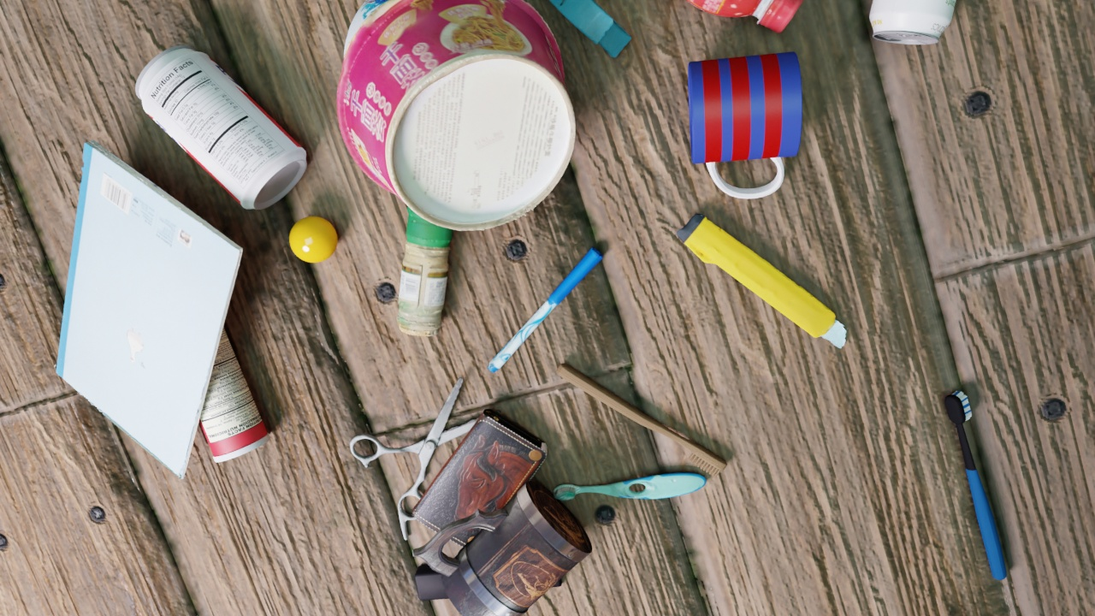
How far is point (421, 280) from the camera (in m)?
0.646
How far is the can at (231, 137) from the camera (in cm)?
65.6
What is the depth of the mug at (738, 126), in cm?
59.6
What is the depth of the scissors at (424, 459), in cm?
71.6
